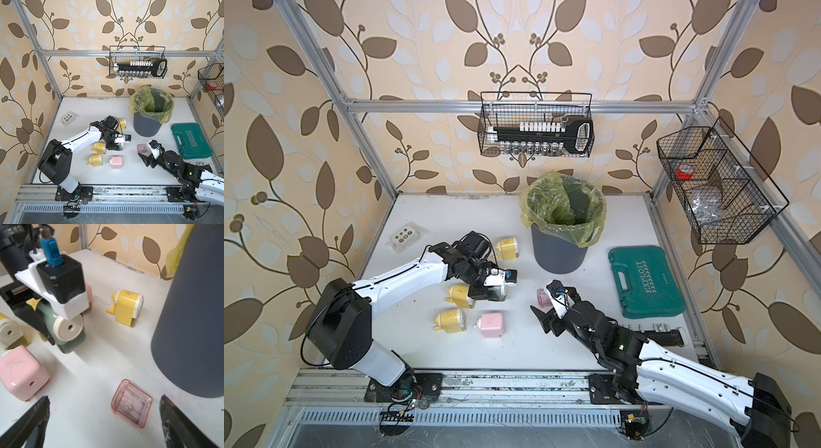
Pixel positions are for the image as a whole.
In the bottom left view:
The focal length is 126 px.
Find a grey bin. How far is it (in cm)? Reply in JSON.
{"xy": [213, 311], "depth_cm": 14.4}
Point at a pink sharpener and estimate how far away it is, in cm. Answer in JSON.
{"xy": [19, 373], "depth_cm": 19.5}
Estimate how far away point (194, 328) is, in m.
0.17
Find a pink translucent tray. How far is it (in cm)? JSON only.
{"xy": [132, 403], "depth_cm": 24.5}
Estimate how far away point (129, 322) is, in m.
0.36
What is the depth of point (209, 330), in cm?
15.8
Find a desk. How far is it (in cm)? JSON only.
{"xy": [97, 363], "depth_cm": 29.5}
